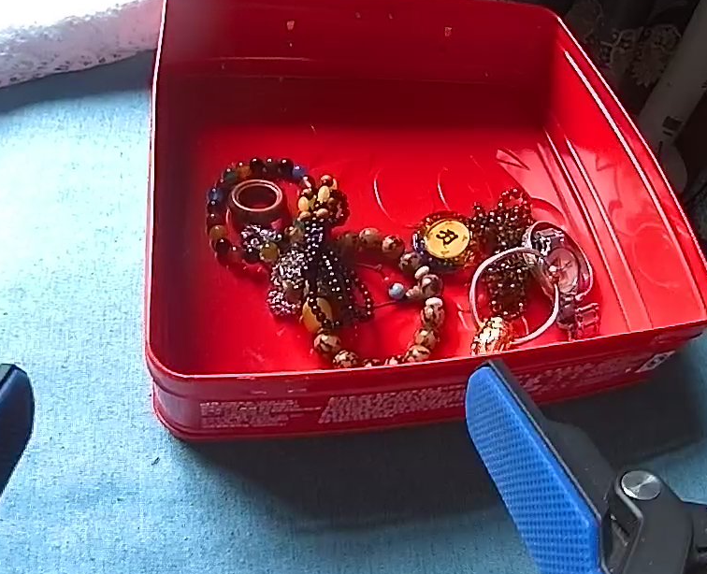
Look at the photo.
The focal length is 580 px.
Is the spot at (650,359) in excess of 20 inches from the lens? No.
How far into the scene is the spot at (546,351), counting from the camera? About 7.7 inches.
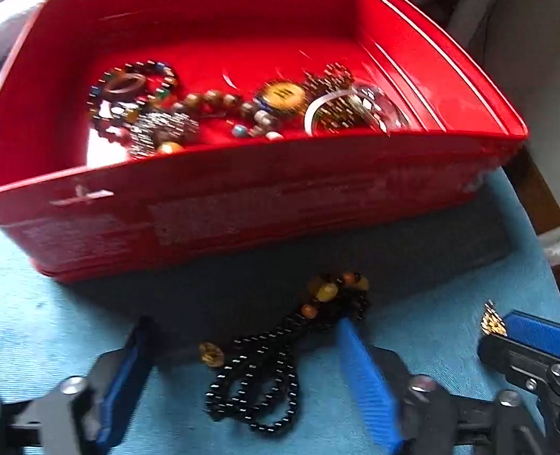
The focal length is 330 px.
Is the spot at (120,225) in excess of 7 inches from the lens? No.
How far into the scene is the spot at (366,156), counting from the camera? About 4.1 inches.
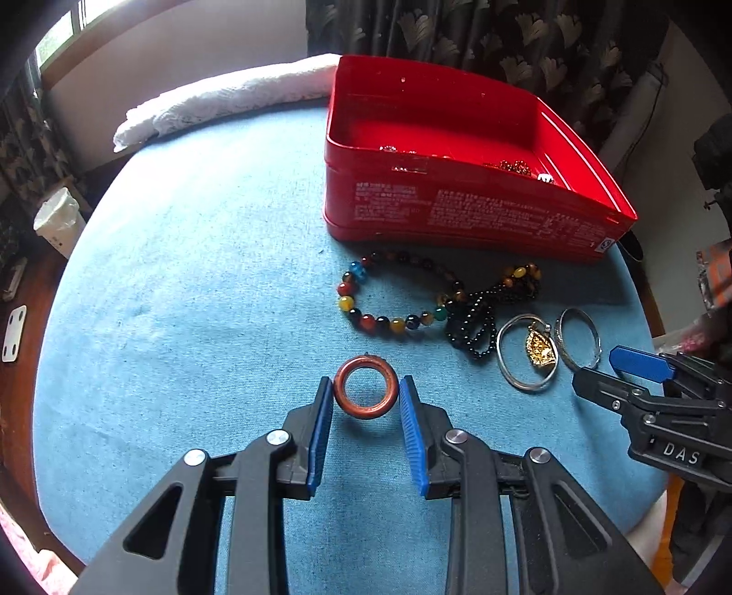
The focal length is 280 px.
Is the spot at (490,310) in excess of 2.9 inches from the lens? Yes.
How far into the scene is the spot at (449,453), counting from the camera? About 2.8 inches.
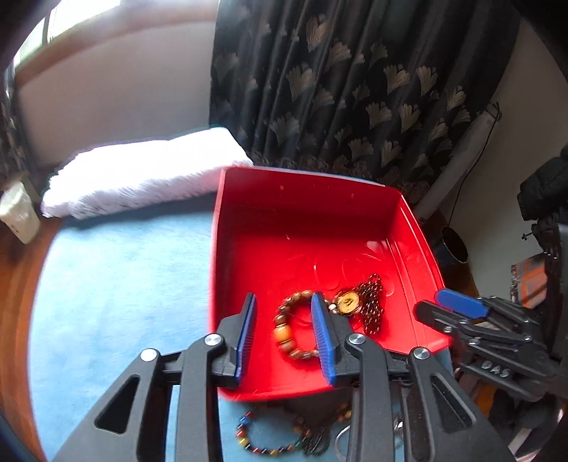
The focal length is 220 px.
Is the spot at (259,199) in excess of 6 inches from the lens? Yes.
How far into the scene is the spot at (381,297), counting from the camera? About 10.0 inches.
